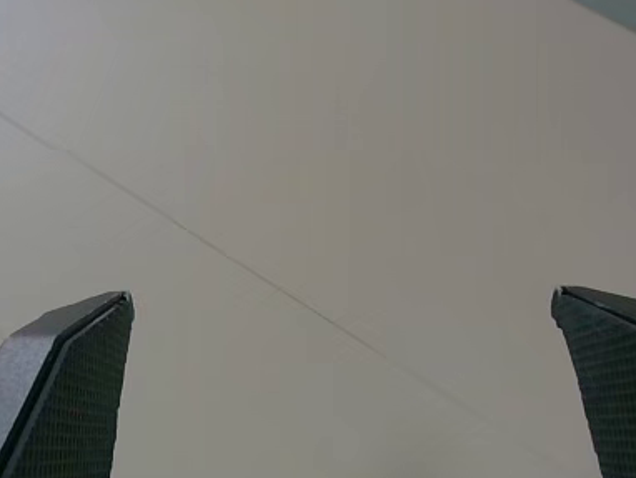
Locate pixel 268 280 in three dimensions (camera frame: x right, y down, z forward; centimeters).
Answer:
(-2.1, 1.7, 27.3)

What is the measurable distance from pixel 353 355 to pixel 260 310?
0.134ft

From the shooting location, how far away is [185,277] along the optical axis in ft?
0.86

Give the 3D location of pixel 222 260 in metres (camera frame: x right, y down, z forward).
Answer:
(-0.040, 0.009, 0.273)

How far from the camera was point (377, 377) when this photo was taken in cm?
25.5

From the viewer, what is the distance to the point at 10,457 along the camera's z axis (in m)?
0.06

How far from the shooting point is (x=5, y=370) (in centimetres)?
6.9

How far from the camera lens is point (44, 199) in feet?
0.87

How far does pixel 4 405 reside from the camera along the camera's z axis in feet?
0.21

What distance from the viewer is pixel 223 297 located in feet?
0.86

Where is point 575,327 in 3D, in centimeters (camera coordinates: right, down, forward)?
(3.8, 1.3, 10.0)

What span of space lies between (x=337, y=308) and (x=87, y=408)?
196 mm

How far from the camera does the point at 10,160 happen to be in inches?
10.78

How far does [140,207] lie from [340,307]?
0.10 m

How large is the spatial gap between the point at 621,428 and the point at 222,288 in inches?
7.64

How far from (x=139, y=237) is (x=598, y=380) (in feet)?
0.69

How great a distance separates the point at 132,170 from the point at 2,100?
0.07 metres

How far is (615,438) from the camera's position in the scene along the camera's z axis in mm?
89
